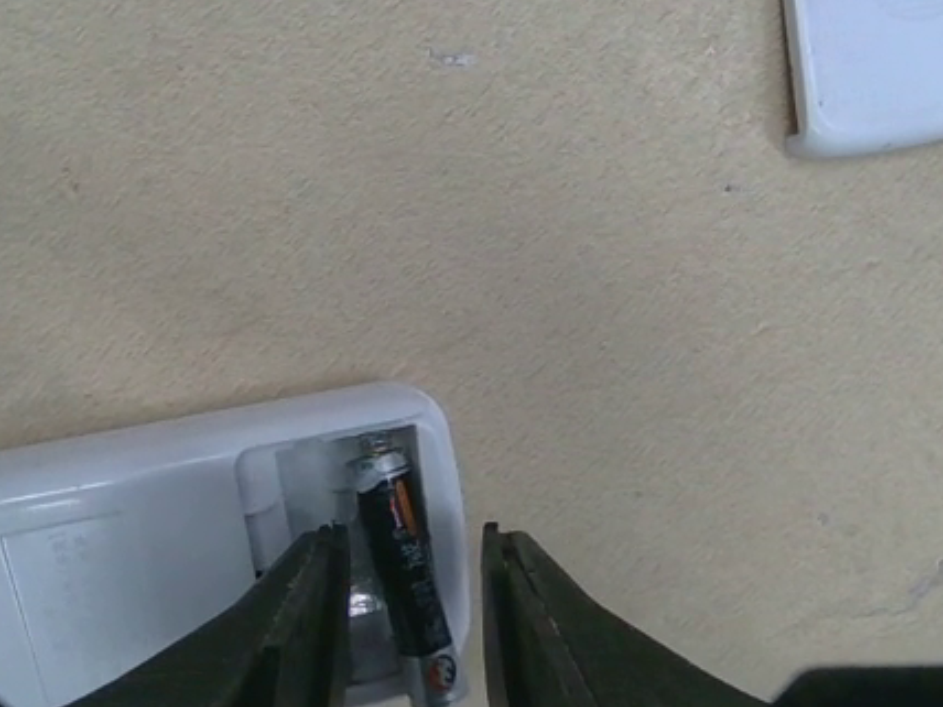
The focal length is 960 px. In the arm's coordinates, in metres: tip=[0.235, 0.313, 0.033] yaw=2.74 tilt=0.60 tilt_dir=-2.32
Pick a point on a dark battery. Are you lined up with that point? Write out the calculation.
Dark battery: at (388, 494)
Where the gripper would land if it went straight down: (417, 532)
Offset right in the picture ≈ -0.005 m
Offset up in the picture ≈ 0.009 m
Picture right, in the arm's axes = (cos(yaw), sin(yaw)) = (cos(2.74), sin(2.74)) = (-0.920, 0.391)
Picture up, in the arm's axes = (-sin(yaw), cos(yaw)) = (-0.391, -0.920)
Move = offset right × picture right + offset up × picture up = -0.005 × (-0.920, 0.391) + 0.009 × (-0.391, -0.920) = (0.001, -0.010) m
Target = tip + move = (0.235, 0.313) + (0.001, -0.010) = (0.236, 0.303) m
Length of the move = √(0.001² + (-0.010)²) = 0.010 m
Lined up (within 0.02 m)? 0.010 < 0.02, so yes
